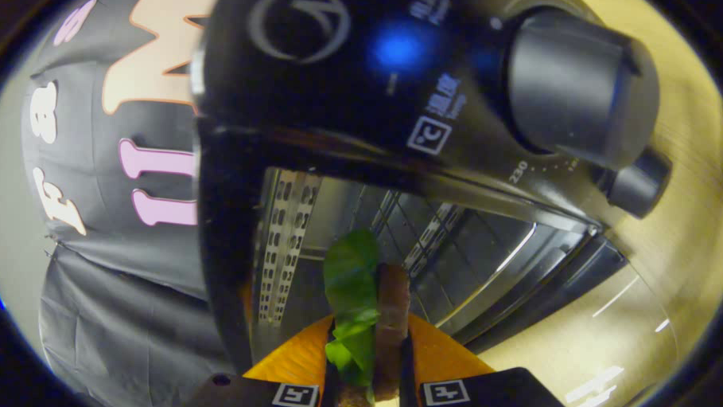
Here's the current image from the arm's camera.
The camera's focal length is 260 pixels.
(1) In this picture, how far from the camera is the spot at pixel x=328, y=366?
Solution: 8.0 centimeters
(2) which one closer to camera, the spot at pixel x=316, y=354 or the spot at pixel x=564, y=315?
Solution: the spot at pixel x=316, y=354
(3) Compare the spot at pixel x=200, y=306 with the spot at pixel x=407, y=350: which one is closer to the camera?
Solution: the spot at pixel x=407, y=350
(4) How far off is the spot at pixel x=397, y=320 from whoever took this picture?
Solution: 10.1 centimeters
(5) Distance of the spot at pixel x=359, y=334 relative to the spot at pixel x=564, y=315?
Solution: 14.1 centimeters
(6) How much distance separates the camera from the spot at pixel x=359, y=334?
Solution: 9.5 centimeters
